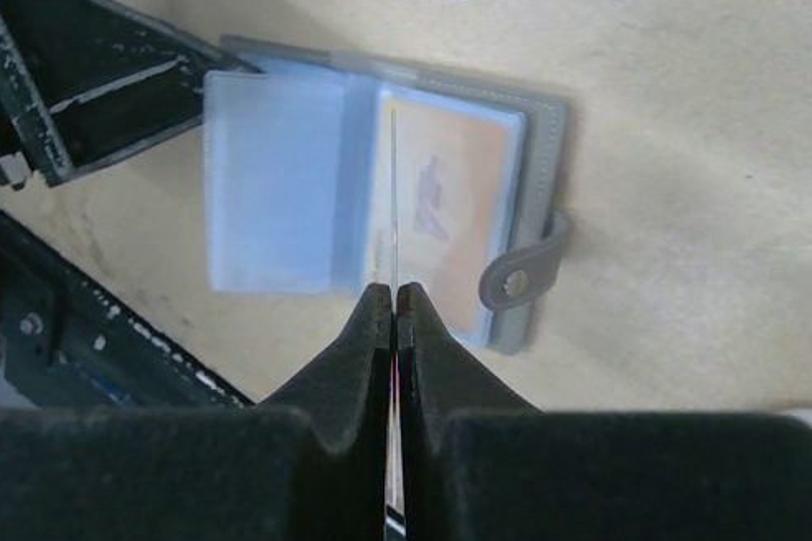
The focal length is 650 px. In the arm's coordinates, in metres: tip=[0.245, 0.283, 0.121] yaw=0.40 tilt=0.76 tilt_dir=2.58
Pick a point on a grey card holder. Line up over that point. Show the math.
Grey card holder: at (524, 271)
Spot straight below the gripper: (537, 195)
Gap right in the image ≈ 0.002 m
Gap up in the image ≈ -0.025 m
Image right, in the arm's axes = (cos(yaw), sin(yaw)) = (cos(0.40), sin(0.40)) = (0.921, 0.389)
Image up, in the arm's axes = (-sin(yaw), cos(yaw)) = (-0.389, 0.921)
Move = gap right × image right + gap up × image up = 0.002 × (0.921, 0.389) + (-0.025) × (-0.389, 0.921) = (0.012, -0.022) m
New position = tip + move = (0.245, 0.283) + (0.012, -0.022) = (0.257, 0.261) m
Distance to move = √(0.012² + (-0.022)²) = 0.025 m
Lined up before moving (within 0.02 m)? 0.025 ≥ 0.02, so no
